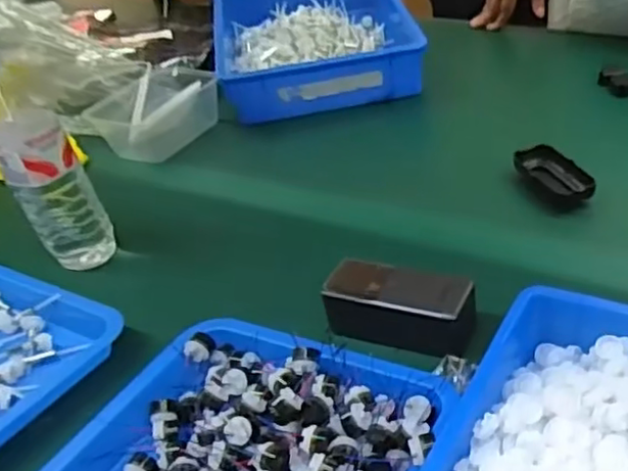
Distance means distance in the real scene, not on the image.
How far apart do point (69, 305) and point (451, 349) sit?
0.38 metres

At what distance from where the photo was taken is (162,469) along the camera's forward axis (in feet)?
1.67

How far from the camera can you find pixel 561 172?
2.450ft

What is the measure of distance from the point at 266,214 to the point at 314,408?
538 mm

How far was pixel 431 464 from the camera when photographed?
40.7cm

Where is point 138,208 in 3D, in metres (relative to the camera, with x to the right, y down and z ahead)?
(-0.226, -0.026, 0.992)

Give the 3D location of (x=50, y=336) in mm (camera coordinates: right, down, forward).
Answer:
(-244, 104, 696)

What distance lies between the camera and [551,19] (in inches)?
46.37

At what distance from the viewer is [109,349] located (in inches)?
25.69

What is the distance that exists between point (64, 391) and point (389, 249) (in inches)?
19.59

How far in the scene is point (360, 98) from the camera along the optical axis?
1.03 m

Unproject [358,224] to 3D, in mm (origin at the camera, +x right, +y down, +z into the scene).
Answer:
(73, -12, 1000)

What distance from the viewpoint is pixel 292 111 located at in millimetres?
1013

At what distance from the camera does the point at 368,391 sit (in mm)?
509

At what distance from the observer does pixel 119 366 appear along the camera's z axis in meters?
0.66

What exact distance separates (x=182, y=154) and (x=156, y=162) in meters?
0.04

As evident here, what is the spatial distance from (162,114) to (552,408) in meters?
0.75

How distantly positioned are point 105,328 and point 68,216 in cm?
18.5
